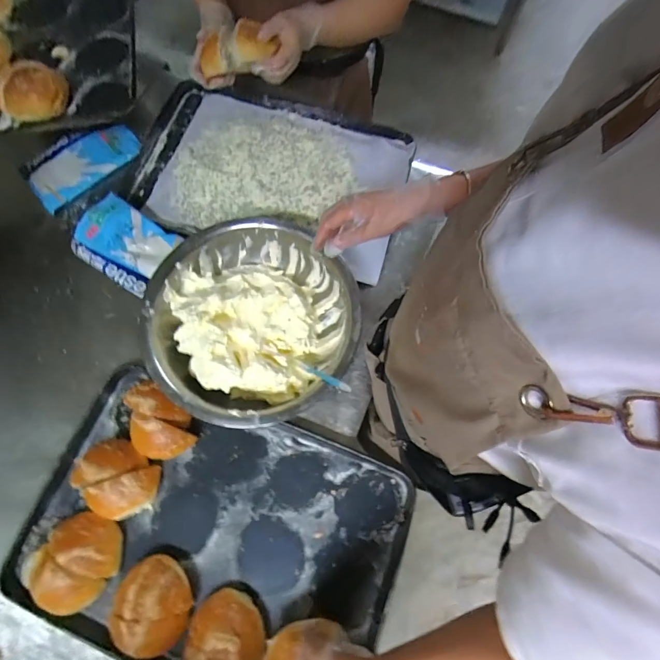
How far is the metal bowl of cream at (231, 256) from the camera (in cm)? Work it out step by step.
Opposite edges: (140, 323), (360, 323)
Real size ≈ 40.6 cm
Apparent size = 360 − 140 = 220 px
Focal length ≈ 360 px
Distance from the camera = focal length × real size / apparent size = 360 × 40.6 / 220 = 66.4 cm
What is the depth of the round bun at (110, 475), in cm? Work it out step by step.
Opposite edges: (84, 454), (148, 507)
Real size ≈ 14.2 cm
Apparent size = √((148 − 84)² + (507 − 454)²) = 83 px
Distance from the camera = focal length × real size / apparent size = 360 × 14.2 / 83 = 61.6 cm
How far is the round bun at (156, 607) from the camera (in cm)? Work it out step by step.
Opposite edges: (152, 554), (152, 658)
Real size ≈ 15.9 cm
Apparent size = 658 − 554 = 104 px
Distance from the camera = focal length × real size / apparent size = 360 × 15.9 / 104 = 55.0 cm
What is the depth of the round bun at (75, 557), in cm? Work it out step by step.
Opposite edges: (111, 520), (39, 608)
Real size ≈ 18.3 cm
Apparent size = √((111 − 39)² + (608 − 520)²) = 114 px
Distance from the camera = focal length × real size / apparent size = 360 × 18.3 / 114 = 57.8 cm
